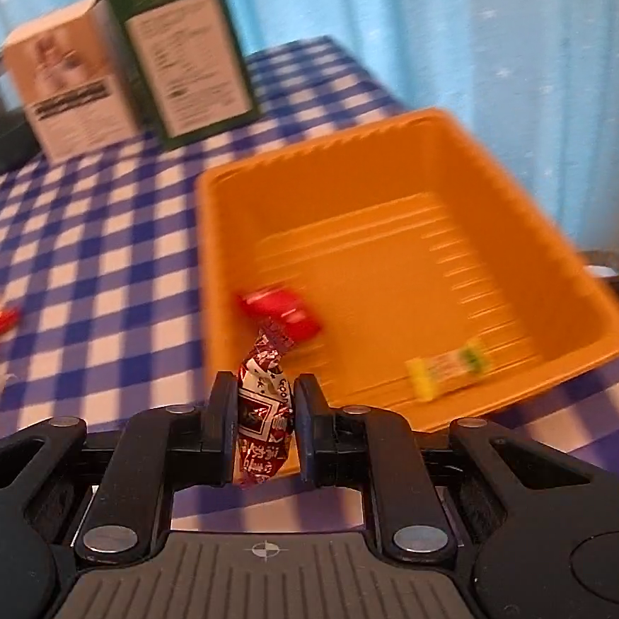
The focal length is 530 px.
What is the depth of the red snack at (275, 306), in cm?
31.9
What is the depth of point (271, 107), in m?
0.624
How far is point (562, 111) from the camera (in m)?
0.829
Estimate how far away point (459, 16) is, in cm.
77.9
